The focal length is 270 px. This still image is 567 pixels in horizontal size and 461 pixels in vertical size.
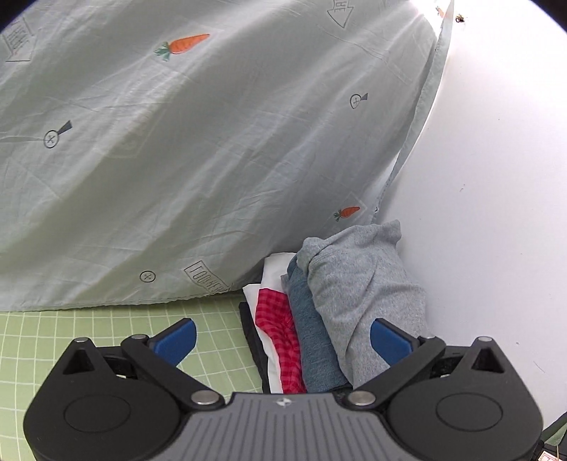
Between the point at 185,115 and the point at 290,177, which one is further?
the point at 290,177

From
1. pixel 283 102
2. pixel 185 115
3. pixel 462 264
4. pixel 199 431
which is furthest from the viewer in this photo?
pixel 462 264

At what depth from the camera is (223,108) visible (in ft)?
1.057

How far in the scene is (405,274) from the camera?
396 millimetres

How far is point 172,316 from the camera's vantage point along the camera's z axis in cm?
48.5

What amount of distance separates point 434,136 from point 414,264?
0.913 ft

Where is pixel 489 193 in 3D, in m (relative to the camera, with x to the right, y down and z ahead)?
(0.377, -0.120, 0.364)

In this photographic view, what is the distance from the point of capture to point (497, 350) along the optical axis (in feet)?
0.229

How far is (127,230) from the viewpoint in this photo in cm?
36.8

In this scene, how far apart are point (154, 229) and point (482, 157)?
23.56 inches

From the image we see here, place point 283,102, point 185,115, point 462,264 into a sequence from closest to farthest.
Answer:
1. point 185,115
2. point 283,102
3. point 462,264

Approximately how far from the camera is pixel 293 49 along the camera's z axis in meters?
0.297

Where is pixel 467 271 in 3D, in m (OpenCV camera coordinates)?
(0.342, 0.023, 0.405)

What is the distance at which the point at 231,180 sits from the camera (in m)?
0.393

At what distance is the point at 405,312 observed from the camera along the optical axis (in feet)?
1.130

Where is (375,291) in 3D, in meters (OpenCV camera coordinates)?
(0.120, 0.042, 0.332)

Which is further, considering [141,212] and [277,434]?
[141,212]

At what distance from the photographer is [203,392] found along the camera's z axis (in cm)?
6.2

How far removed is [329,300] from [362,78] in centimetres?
36.4

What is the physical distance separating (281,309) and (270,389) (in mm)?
142

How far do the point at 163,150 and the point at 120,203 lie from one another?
4.08 inches

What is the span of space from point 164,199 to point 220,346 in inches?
11.26
